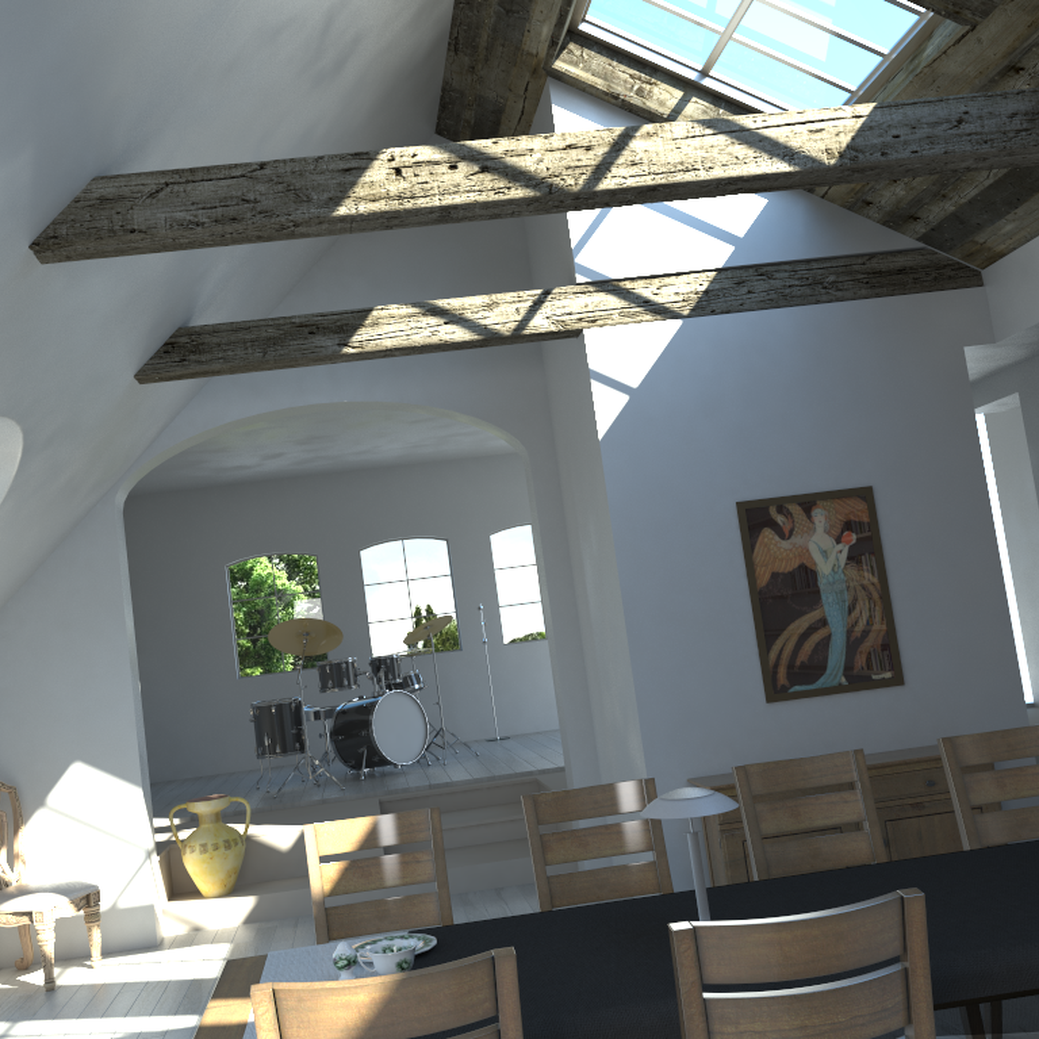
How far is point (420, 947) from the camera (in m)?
3.232
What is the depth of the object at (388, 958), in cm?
297.2
